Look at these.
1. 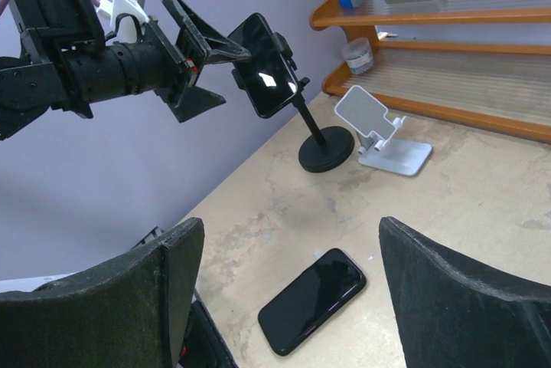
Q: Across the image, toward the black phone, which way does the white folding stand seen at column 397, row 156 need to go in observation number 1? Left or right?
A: Left.
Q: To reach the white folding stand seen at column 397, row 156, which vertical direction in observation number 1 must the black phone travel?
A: Down.
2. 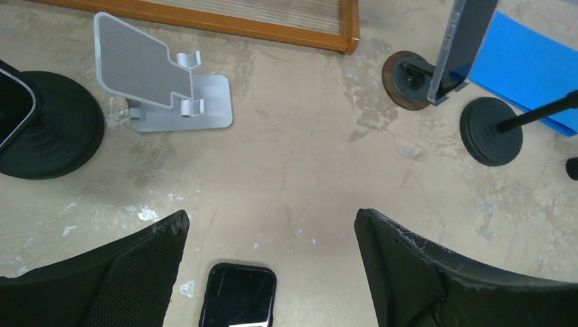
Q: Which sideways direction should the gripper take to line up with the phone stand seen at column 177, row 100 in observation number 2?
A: Left.
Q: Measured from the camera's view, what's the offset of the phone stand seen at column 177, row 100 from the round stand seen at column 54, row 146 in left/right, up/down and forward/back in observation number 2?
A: 12.5 centimetres right, 4.4 centimetres up, 0.6 centimetres back.
